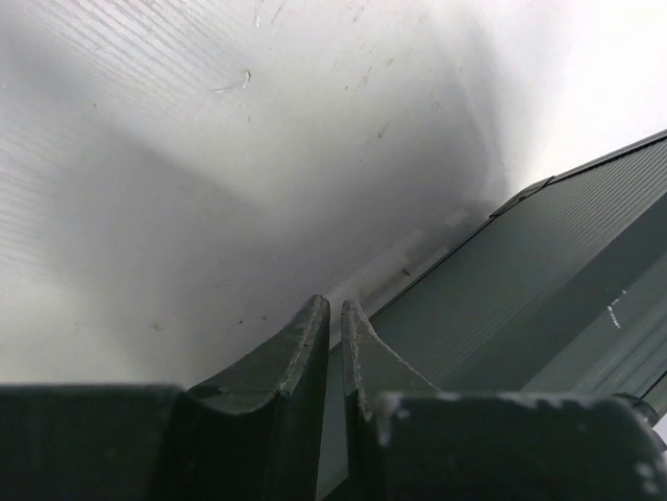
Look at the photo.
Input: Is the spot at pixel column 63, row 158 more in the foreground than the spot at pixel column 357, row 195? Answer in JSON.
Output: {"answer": true}
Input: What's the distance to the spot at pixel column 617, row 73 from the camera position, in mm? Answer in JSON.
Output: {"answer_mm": 399}
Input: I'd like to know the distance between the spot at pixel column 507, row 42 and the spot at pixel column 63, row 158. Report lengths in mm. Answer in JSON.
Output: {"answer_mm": 288}
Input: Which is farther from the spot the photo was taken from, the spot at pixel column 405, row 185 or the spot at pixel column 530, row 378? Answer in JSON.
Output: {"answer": "spot at pixel column 405, row 185"}
